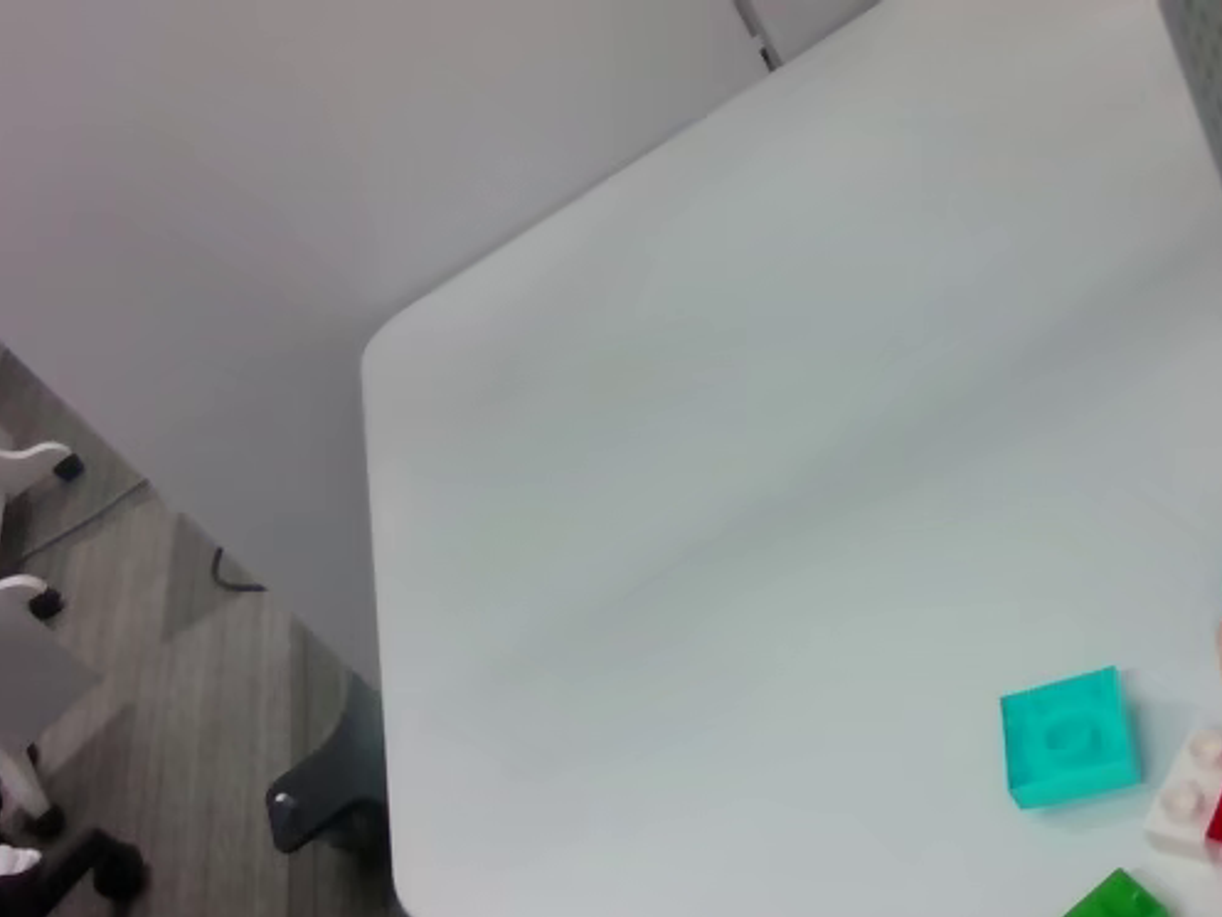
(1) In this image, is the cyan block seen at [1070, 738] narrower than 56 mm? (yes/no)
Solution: Yes.
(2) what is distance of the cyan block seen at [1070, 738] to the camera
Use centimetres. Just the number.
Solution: 38.0
